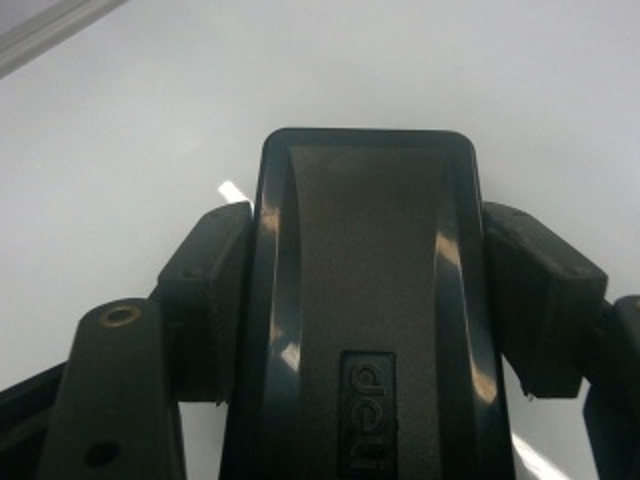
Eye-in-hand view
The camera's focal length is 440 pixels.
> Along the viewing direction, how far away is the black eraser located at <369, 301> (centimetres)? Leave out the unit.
8.5
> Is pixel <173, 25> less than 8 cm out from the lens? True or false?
false
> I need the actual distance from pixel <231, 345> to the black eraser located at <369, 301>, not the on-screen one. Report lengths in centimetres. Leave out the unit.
2.7
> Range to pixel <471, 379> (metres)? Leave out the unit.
0.077
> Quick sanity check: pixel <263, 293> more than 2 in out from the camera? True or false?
true
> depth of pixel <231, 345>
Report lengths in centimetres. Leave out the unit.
8.1
